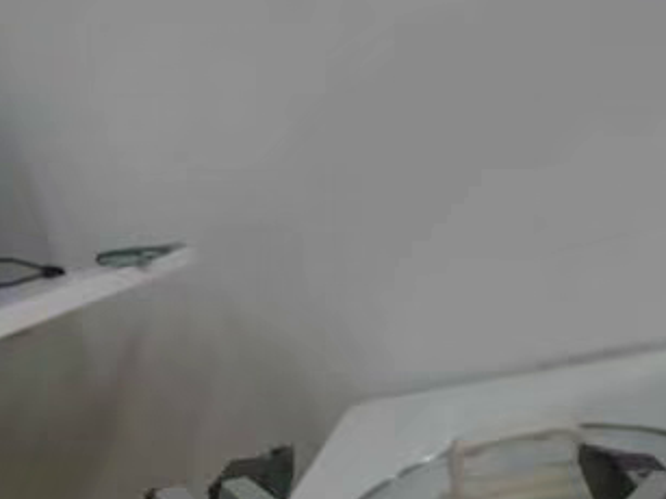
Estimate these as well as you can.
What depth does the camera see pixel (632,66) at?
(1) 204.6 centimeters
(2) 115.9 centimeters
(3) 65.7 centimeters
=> (3)
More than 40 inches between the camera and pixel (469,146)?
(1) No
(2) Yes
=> (1)
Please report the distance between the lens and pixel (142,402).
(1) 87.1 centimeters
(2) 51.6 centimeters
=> (1)
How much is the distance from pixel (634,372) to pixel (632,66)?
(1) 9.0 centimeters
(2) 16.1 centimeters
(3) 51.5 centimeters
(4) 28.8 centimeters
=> (4)
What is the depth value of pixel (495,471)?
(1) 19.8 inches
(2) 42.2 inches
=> (1)
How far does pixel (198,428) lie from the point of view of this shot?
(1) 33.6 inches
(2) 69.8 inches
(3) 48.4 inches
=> (1)
